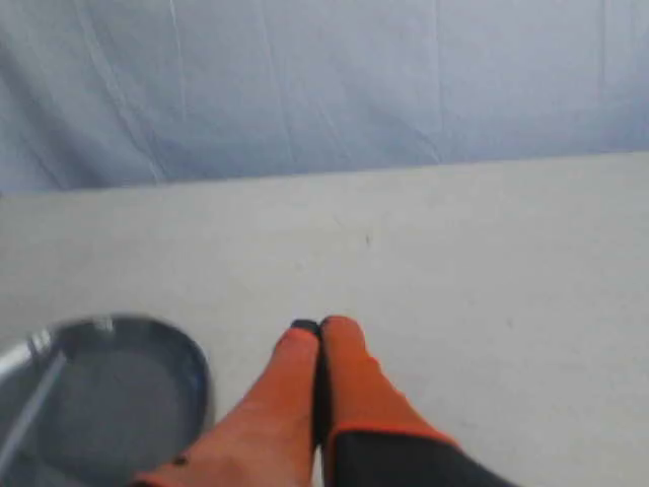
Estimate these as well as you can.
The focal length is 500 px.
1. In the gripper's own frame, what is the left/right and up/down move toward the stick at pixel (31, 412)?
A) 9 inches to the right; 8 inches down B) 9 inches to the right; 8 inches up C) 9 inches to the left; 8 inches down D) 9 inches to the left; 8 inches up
C)
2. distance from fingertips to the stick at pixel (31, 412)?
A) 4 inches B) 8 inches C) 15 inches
C)
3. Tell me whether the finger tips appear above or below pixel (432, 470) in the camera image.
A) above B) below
A)
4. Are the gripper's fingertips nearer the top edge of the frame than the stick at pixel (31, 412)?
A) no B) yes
B)
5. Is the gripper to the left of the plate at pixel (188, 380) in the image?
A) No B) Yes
A)
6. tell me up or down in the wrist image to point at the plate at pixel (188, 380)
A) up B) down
B)
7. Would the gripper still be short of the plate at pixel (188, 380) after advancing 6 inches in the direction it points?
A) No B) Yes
B)
